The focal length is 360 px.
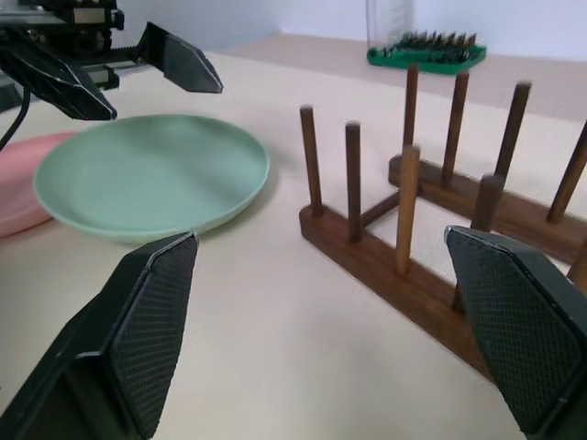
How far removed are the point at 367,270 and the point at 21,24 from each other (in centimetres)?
23.2

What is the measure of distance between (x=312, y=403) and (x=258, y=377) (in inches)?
1.21

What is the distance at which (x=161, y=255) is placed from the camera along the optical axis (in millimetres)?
77

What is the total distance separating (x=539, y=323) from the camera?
0.065 meters

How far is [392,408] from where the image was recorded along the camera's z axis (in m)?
0.164

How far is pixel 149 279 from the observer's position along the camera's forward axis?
7.0 cm

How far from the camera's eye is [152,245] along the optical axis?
0.082 metres

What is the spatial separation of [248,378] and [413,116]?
0.207 metres

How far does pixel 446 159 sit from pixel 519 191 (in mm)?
69

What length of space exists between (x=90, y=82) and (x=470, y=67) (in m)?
0.522

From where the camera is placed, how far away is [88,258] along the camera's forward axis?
0.274m

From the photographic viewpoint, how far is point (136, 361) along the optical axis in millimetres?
63

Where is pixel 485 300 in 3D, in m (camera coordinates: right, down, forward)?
(0.045, 0.018, 0.083)

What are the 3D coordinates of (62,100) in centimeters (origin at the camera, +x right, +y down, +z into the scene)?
(-10.7, -5.7, 16.9)

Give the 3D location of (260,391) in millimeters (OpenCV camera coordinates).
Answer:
(-14, 84, 177)

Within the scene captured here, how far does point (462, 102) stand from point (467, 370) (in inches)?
6.25

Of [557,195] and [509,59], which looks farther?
[509,59]

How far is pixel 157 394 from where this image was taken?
7.0 cm

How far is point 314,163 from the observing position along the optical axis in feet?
0.721

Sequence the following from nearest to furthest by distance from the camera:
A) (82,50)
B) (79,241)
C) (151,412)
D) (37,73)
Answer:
(151,412)
(37,73)
(82,50)
(79,241)

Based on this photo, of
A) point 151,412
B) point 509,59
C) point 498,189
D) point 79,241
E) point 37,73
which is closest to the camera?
point 151,412

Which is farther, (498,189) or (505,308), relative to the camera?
(498,189)
